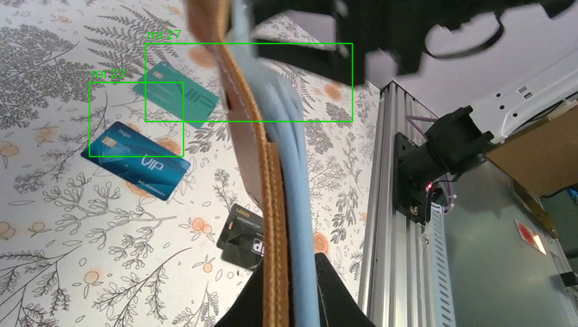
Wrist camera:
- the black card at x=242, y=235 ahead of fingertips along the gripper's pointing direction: 0.17 m
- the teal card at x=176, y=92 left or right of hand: left
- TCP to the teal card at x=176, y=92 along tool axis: 0.29 m
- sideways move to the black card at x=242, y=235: 0.05 m to the left
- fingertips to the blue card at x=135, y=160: 0.25 m
